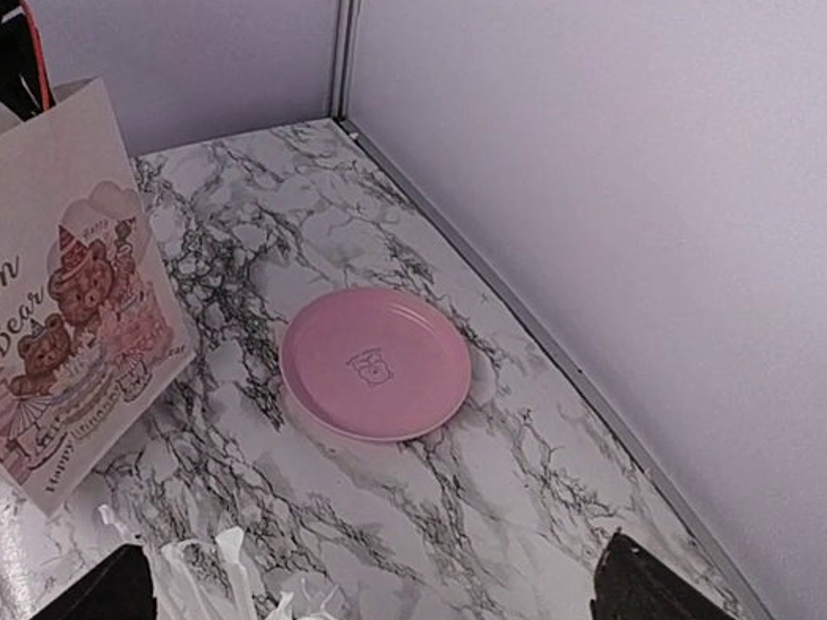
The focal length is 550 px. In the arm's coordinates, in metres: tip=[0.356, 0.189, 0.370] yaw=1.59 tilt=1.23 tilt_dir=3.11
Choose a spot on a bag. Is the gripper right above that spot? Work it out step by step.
Bag: pixel (27, 302)
Going straight down, the gripper lands: below the picture
Offset right in the picture ~ -0.195 m
Offset up in the picture ~ 0.178 m
Picture right, in the arm's axes = (cos(yaw), sin(yaw)) = (cos(1.59), sin(1.59)) = (-0.019, 1.000)
Picture up, in the arm's axes = (-sin(yaw), cos(yaw)) = (-1.000, -0.019)
Move = offset right * picture right + offset up * picture up = -0.195 * (-0.019, 1.000) + 0.178 * (-1.000, -0.019) = (-0.174, -0.198) m
New position = tip + move = (0.356, 0.189) + (-0.174, -0.198) = (0.182, -0.009) m
Distance to move = sqrt((-0.174)**2 + (-0.198)**2) = 0.264 m
Lined up (within 0.02 m)? 0.264 >= 0.02, so no
